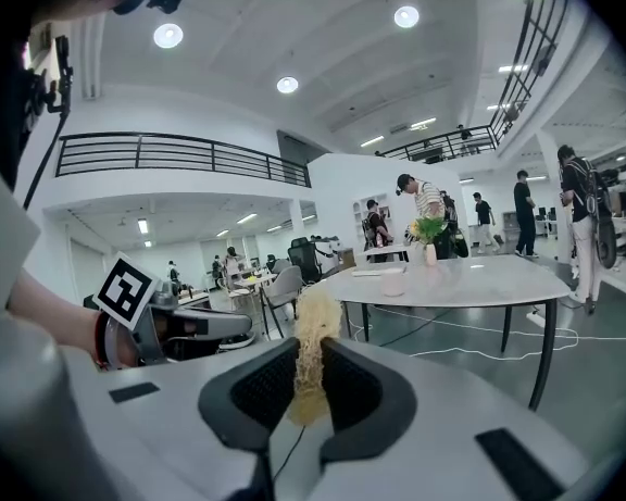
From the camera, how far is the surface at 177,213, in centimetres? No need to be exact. ~320 centimetres
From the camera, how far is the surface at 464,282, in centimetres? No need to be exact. ~48 centimetres
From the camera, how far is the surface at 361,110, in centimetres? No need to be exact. ~495 centimetres
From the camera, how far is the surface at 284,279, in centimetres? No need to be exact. ~158 centimetres
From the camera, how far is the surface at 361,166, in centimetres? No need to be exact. ~393 centimetres
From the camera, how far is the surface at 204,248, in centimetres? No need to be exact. ~509 centimetres
